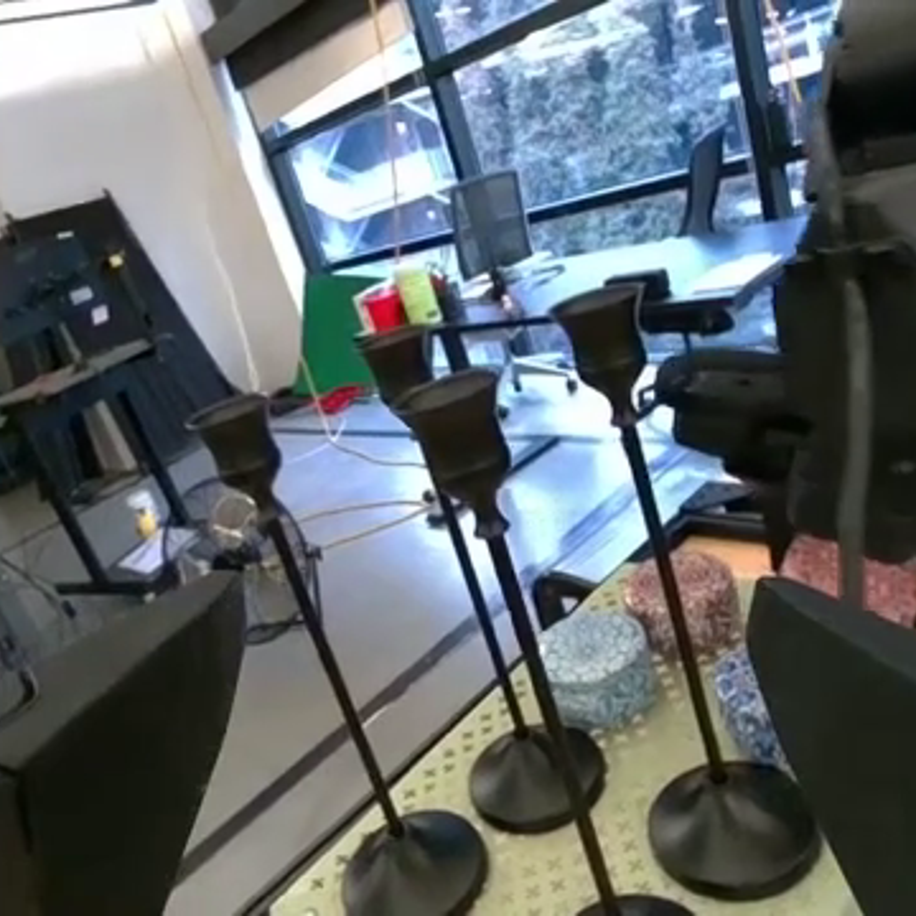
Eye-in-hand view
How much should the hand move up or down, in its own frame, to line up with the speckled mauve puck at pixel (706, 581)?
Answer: Down 161 mm.
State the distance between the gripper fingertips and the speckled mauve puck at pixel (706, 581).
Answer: 382 mm.
